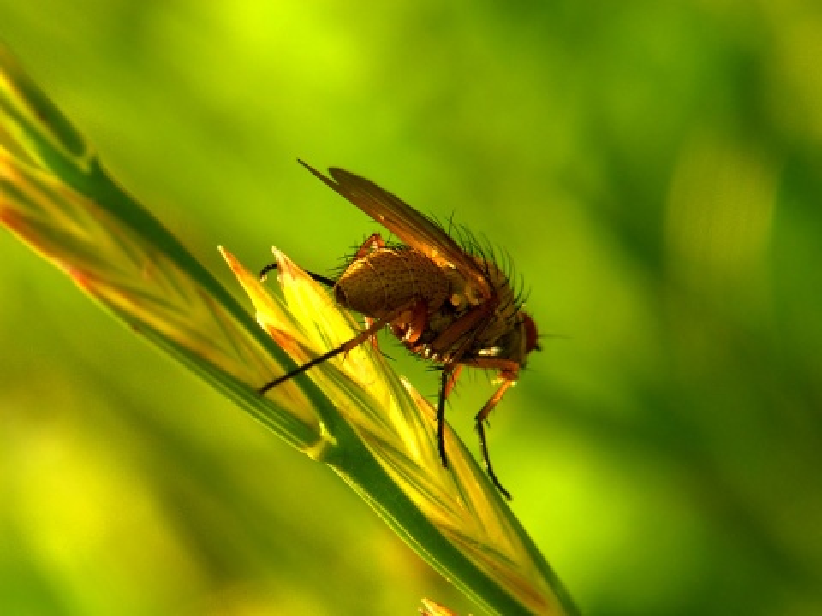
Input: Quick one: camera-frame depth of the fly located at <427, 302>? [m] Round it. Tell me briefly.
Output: Maybe 0.05 meters.
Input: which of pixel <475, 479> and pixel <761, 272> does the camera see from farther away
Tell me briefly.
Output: It would be pixel <761, 272>.
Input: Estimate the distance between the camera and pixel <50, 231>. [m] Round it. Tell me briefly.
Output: Depth: 0.03 meters.
